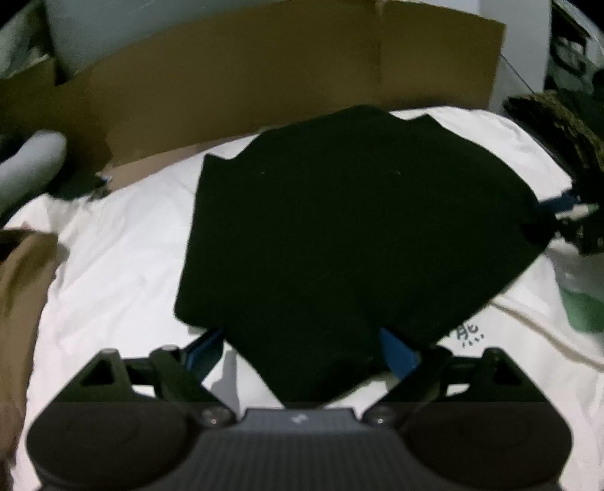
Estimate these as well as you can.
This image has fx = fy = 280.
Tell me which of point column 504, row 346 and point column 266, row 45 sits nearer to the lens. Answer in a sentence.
For point column 504, row 346 versus point column 266, row 45, closer to the camera is point column 504, row 346.
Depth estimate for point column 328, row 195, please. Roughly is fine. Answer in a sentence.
Point column 328, row 195 lies at roughly 22 cm from the camera.
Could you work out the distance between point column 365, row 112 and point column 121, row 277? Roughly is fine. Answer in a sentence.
The vector from point column 365, row 112 to point column 121, row 277 has a length of 32 cm.
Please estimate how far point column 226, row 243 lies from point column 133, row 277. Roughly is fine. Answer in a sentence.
The vector from point column 226, row 243 to point column 133, row 277 has a length of 10 cm.
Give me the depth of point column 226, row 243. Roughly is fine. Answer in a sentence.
The distance between the lens and point column 226, row 243 is 20 cm.
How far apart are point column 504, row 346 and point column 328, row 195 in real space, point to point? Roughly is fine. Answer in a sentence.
The Euclidean distance from point column 504, row 346 to point column 328, row 195 measures 18 cm.
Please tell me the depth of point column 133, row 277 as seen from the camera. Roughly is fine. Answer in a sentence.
Measured from the camera, point column 133, row 277 is 22 cm away.
